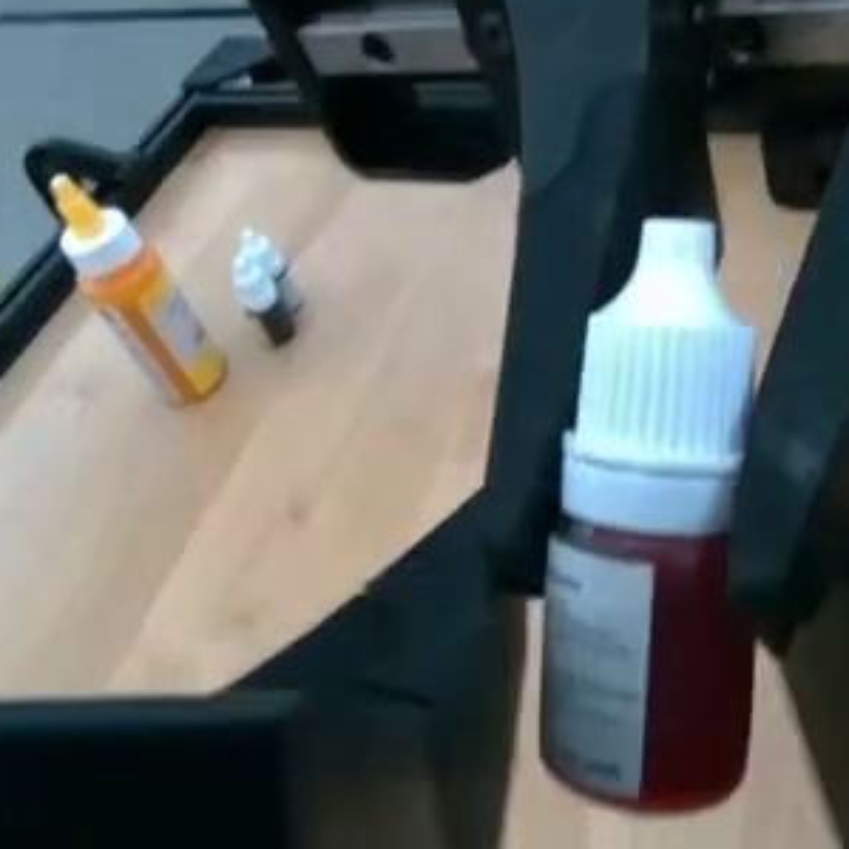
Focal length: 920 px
[request] To help a person at the camera spot the orange bottle @ column 129, row 285, should I tell them it's left or right of the white cap @ column 671, row 347?
(A) left (B) right
[reply] (A)
[request] If the white cap @ column 671, row 347 stays put and the orange bottle @ column 129, row 285 is nudged so they separate, which way is the orange bottle @ column 129, row 285 nudged, right or left, as the camera sees it?
(A) left (B) right
[reply] (A)
[request] Would a computed width ratio of the orange bottle @ column 129, row 285 over the white cap @ column 671, row 347 below one be a mistake?
(A) no (B) yes
[reply] (B)
[request] Would a positive result for the width of the orange bottle @ column 129, row 285 minus the width of the white cap @ column 671, row 347 indicate a calculation mistake?
(A) yes (B) no
[reply] (B)
